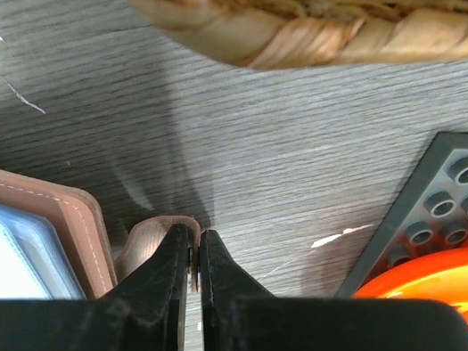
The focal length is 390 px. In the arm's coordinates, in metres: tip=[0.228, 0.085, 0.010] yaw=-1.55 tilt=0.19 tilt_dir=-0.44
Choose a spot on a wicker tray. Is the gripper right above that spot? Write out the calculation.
Wicker tray: at (261, 23)
Going straight down, the gripper lands at: (193, 231)
Offset right in the picture ≈ 0.004 m
Offset up in the picture ≈ 0.098 m
Picture right, in the arm's axes = (cos(yaw), sin(yaw)) = (cos(-1.55), sin(-1.55)) = (0.021, -1.000)
Picture up, in the arm's axes = (-sin(yaw), cos(yaw)) = (1.000, 0.021)
Move = offset right × picture right + offset up × picture up = 0.004 × (0.021, -1.000) + 0.098 × (1.000, 0.021) = (0.098, -0.002) m
Goal = tip + move = (0.228, 0.085) + (0.098, -0.002) = (0.326, 0.083) m
Distance to move = √(0.098² + (-0.002)²) = 0.098 m
Lined up (within 0.02 m)? 0.098 ≥ 0.02, so no
